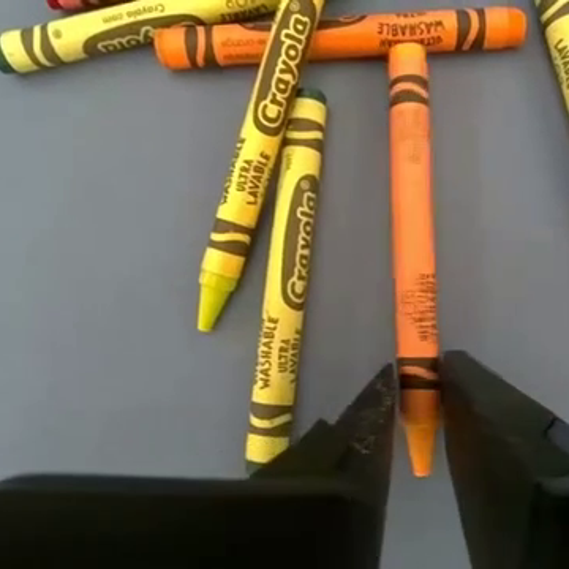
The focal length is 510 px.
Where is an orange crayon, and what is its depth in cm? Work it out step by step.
Pixel: (416, 286)
Endpoints: (405, 43), (422, 476)
Span in the image = sqrt((422 - 405)^2 + (476 - 43)^2) = 433 px
Actual span: about 9.2 cm
Depth = focal length * actual span / span in the image = 510 * 9.2 / 433 = 10.8 cm
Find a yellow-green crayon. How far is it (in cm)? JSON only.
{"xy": [285, 290], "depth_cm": 10.6}
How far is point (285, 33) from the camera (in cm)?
10.7
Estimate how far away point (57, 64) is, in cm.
12.0
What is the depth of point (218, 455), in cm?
10.9
